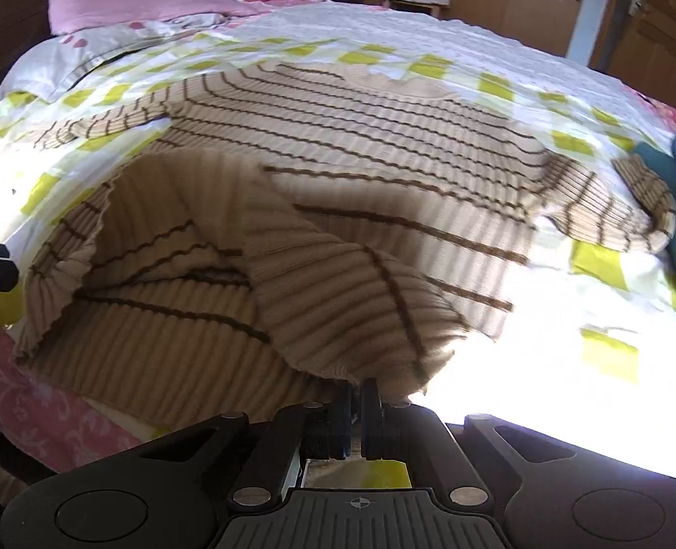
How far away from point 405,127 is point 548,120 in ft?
0.825

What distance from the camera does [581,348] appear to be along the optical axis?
19.9 centimetres

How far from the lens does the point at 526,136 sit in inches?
14.56

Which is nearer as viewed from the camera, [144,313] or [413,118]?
[144,313]

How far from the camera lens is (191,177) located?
0.221 m

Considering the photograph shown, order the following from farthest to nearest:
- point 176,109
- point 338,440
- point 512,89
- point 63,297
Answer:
1. point 512,89
2. point 176,109
3. point 63,297
4. point 338,440

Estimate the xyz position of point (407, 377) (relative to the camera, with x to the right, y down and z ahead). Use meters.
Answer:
(0.028, 0.042, 0.143)

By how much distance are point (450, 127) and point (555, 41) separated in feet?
7.277

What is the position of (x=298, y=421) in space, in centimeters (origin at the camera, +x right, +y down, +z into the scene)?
(-1.0, 3.6, 8.5)

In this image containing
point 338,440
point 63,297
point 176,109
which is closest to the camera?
point 338,440

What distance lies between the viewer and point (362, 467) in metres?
0.145

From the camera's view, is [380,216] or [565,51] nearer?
[380,216]

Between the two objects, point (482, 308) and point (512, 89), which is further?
point (512, 89)

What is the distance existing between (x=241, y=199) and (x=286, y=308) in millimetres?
84

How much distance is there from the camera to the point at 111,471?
55 mm

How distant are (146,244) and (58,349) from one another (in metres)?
0.094

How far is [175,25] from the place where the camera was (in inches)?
29.60

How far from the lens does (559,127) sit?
423mm

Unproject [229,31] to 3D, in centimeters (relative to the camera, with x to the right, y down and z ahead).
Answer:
(-29.2, -63.9, 78.8)

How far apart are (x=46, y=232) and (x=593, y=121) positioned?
772 millimetres

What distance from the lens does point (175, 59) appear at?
0.585 meters

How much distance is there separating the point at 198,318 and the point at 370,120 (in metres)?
0.273

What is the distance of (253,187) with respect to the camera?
215 millimetres
